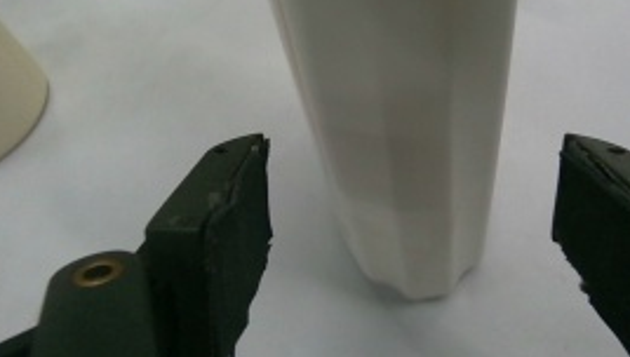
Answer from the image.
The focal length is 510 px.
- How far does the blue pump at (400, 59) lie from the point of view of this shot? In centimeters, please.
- 8.7 centimeters
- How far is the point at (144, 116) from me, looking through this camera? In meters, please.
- 0.242 meters
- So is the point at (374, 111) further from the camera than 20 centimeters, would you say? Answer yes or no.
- no
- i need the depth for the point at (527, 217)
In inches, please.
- 7.0 inches
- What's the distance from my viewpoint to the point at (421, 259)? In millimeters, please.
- 145 millimeters
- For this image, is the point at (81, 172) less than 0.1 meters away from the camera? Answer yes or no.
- no
